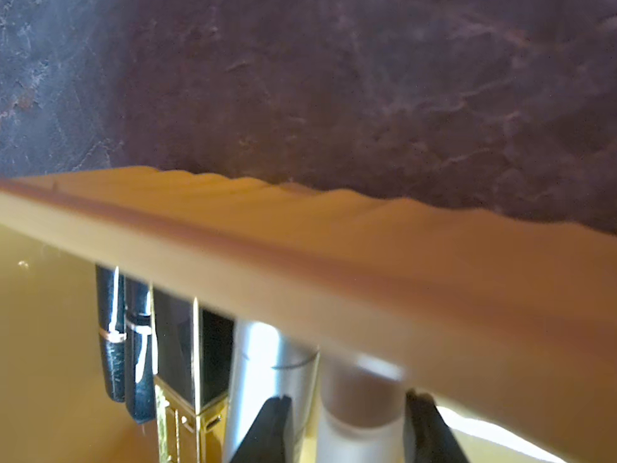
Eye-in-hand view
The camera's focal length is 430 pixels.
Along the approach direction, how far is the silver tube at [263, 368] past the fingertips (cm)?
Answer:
approximately 1.2 cm
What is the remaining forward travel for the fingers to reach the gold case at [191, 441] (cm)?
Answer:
approximately 2.0 cm
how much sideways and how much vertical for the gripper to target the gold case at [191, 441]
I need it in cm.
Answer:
left 4.7 cm / down 3.6 cm
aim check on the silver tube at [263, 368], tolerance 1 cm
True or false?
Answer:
false
